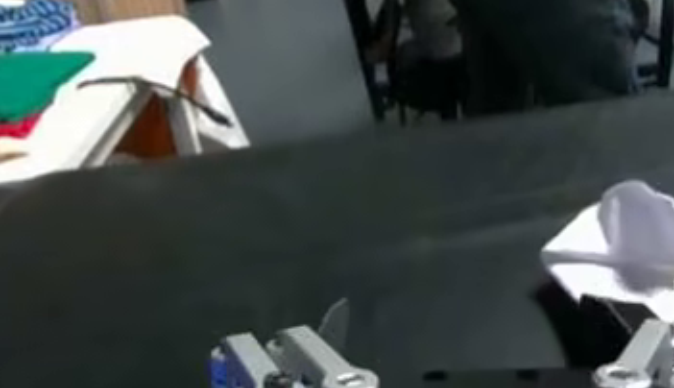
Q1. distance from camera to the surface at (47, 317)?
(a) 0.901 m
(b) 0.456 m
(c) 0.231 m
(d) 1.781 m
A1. b

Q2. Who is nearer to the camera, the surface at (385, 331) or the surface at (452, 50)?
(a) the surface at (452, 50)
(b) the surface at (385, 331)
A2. b

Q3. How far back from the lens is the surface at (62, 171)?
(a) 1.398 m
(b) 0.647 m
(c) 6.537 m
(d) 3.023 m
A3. b

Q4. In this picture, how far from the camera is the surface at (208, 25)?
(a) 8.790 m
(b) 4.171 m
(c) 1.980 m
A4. b

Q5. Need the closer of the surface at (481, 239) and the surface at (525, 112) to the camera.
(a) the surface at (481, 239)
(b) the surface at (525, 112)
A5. a

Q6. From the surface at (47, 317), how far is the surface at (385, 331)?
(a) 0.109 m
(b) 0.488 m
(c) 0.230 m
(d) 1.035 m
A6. c

